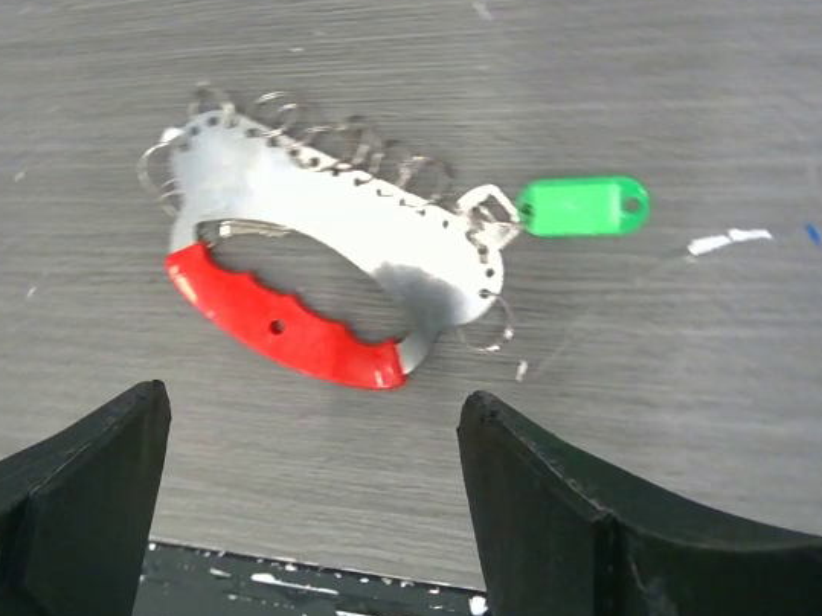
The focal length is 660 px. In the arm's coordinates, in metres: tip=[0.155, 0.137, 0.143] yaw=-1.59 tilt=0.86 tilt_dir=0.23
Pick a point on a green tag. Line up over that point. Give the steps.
Green tag: pixel (590, 205)
Spot straight below the gripper: (401, 355)
Offset right in the picture ≈ 0.073 m
Offset up in the picture ≈ 0.059 m
Picture right, in the arm's axes = (cos(yaw), sin(yaw)) = (cos(-1.59), sin(-1.59)) = (-0.019, -1.000)
Picture up, in the arm's axes = (-sin(yaw), cos(yaw)) = (1.000, -0.019)
Move = offset right × picture right + offset up × picture up = 0.073 × (-0.019, -1.000) + 0.059 × (1.000, -0.019) = (0.058, -0.074) m
New position = tip + move = (0.155, 0.137) + (0.058, -0.074) = (0.213, 0.063) m
Length of the move = √(0.058² + (-0.074)²) = 0.094 m
Lined up to begin with (within 0.02 m)? 0.094 ≥ 0.02, so no
